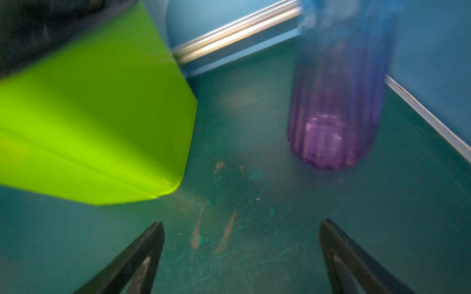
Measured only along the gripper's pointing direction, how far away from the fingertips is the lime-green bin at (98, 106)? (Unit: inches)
4.0 inches
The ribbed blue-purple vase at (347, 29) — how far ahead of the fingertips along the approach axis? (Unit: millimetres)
68 millimetres
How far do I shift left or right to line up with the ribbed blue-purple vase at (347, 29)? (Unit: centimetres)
7.7 centimetres right
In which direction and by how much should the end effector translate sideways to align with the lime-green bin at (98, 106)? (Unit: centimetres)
13.9 centimetres left
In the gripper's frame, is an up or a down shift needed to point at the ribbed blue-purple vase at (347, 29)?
up
